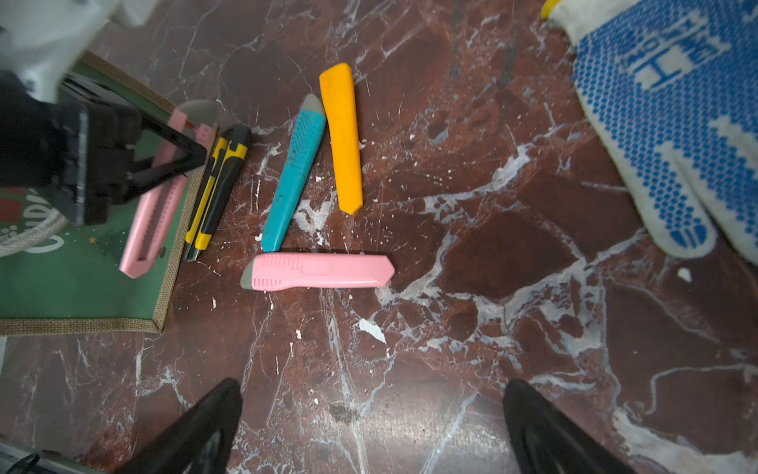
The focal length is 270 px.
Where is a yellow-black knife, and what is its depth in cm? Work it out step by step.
Position in the image: (217, 185)
Edge pixels: (192, 261), (238, 124)
Size in pixels = sqrt((238 - 192)^2 + (261 - 124)^2) = 145 px
Actual size: about 15.7 cm
Distance = focal length * actual size / size in pixels = 270 * 15.7 / 145 = 29.2 cm
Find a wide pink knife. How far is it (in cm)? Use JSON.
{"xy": [319, 270], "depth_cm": 23.9}
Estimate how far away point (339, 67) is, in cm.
26.2
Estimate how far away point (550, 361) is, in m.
0.18
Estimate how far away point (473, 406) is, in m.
0.19
